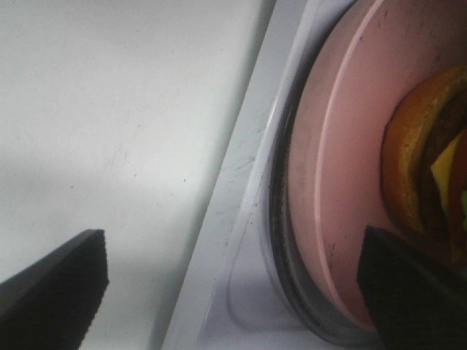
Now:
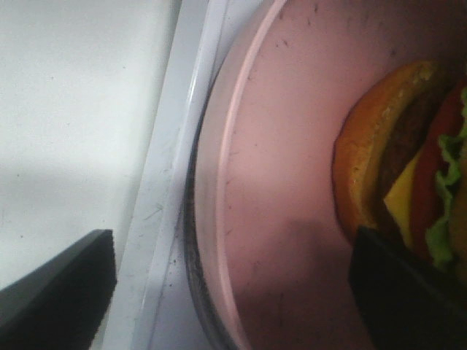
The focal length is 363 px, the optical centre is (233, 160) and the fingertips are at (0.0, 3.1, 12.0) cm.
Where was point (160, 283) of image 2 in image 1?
[246, 218]
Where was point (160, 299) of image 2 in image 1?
[244, 231]
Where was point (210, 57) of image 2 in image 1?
[302, 45]
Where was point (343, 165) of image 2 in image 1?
[394, 142]
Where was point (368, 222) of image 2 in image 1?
[411, 190]
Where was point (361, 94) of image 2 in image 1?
[411, 88]
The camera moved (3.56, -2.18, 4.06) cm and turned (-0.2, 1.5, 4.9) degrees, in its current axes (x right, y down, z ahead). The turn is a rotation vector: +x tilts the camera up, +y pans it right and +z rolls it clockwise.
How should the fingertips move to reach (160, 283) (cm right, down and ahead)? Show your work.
Same point in image 1: (246, 218)
Lens distortion: small
Without the rotation = (246, 218) rotated by (0.2, -1.5, -4.9) degrees = (241, 216)
Disparity in x = 241 - 160 = 81 px
Pixels from centre = 241 - 233 = 8 px
Depth = (focal length * move right - pixels from centre * move ahead) / disparity = (363 * 3.56 - 8 * 4.06) / 81 = (1292.28 - 32.48) / 81 = 1259.8 / 81 = 15.6 cm
Right of the camera = (x - centre x) * depth / focal length = (160 - 233) * 15.6 / 363 = -3.1 cm
Down from the camera = (y - centre y) * depth / focal length = (283 - 160) * 15.6 / 363 = 5.3 cm
Offset = (right, down, depth) - fingertips = (-3.1, 5.3, 15.6) - (0.0, 3.1, 12.0) = (-3.1, 2.2, 3.6) cm
Between the fingers? no
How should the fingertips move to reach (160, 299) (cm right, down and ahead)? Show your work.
Same point in image 1: (244, 231)
Lens distortion: small
Without the rotation = (244, 231) rotated by (0.2, -1.5, -4.9) degrees = (240, 229)
Disparity in x = 240 - 160 = 80 px
Pixels from centre = 240 - 233 = 7 px
Depth = (focal length * move right - pixels from centre * move ahead) / disparity = (363 * 3.56 - 7 * 4.06) / 80 = (1292.28 - 28.42) / 80 = 1263.86 / 80 = 15.8 cm
Right of the camera = (x - centre x) * depth / focal length = (160 - 233) * 15.8 / 363 = -3.2 cm
Down from the camera = (y - centre y) * depth / focal length = (299 - 160) * 15.8 / 363 = 6.1 cm
Offset = (right, down, depth) - fingertips = (-3.2, 6.1, 15.8) - (0.0, 3.1, 12.0) = (-3.2, 3.0, 3.8) cm
Between the fingers? no
